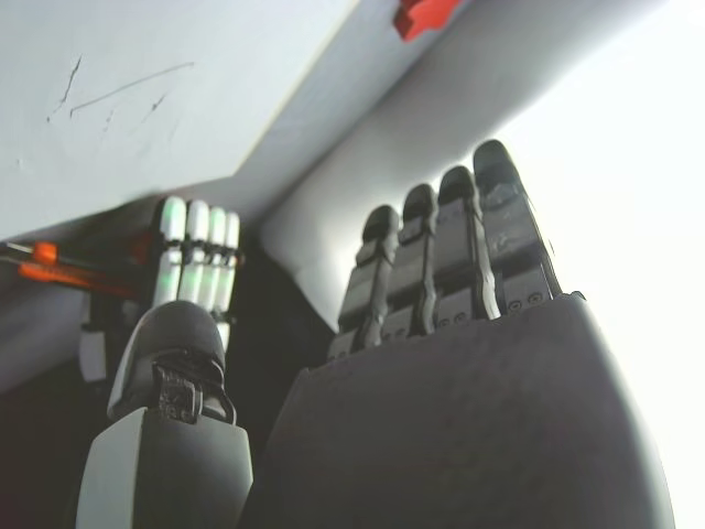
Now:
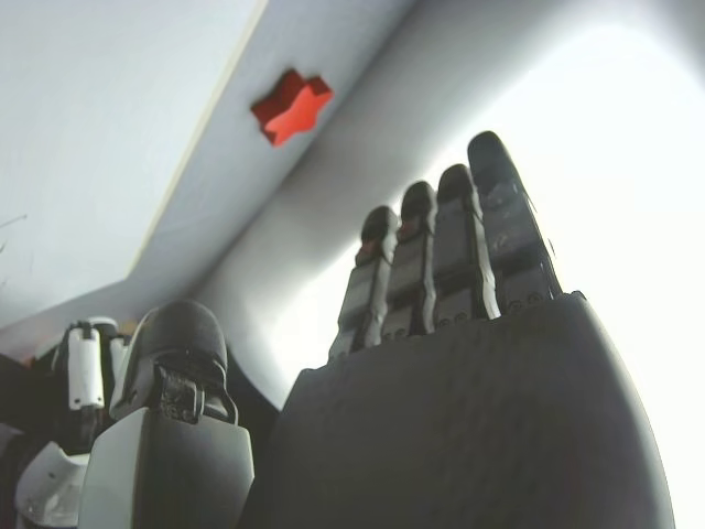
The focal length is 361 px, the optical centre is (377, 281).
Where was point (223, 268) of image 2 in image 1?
[302, 190]
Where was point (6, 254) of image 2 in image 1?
[162, 107]
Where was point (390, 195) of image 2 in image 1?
[499, 117]
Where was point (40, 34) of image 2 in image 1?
out of view
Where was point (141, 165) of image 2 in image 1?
[296, 32]
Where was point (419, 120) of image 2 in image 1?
[551, 32]
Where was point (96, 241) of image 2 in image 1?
[228, 120]
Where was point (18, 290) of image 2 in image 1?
[154, 158]
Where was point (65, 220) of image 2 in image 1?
[218, 82]
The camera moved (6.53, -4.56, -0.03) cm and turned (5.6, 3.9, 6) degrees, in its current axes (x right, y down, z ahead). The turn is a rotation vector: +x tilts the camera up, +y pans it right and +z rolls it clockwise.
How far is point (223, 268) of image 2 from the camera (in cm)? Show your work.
In image 1: (302, 190)
Lens distortion: small
Corrected for the turn = (302, 190) rotated by (-5.6, -3.9, -6) degrees = (270, 235)
Parallax in x = 270 - 223 = 47 px
Pixels from centre = 270 - 377 = -107 px
Depth = (focal length * move right - pixels from centre * move ahead) / parallax = (361 * 6.53 - (-107) * (-0.03)) / 47 = (2357.33 - 3.21) / 47 = 2354.12 / 47 = 50.1 cm
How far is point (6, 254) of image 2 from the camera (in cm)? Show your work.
In image 1: (162, 107)
Lens distortion: too large to triangulate
Depth by eye: about 19.0 cm
